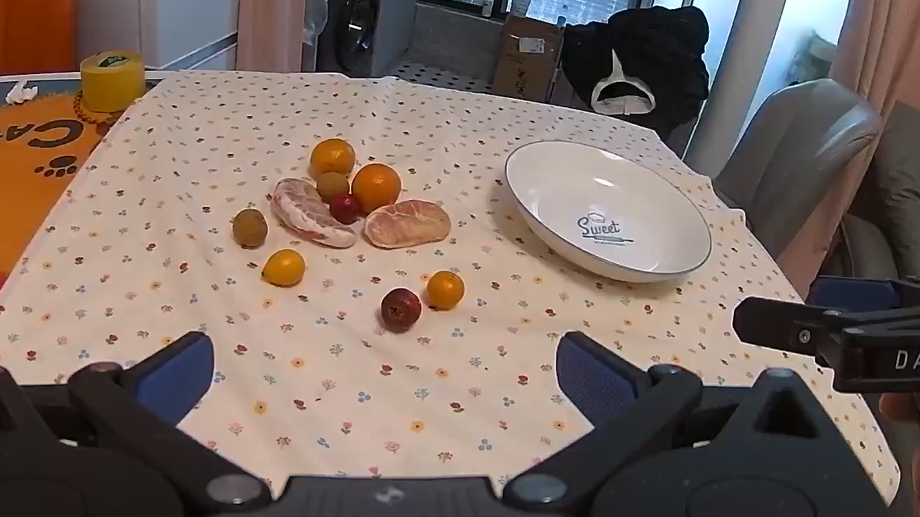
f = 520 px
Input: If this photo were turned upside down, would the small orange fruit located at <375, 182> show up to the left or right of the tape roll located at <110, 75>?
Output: left
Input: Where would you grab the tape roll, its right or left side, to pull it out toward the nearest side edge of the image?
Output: left
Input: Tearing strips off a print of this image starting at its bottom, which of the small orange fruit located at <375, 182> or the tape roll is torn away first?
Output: the small orange fruit
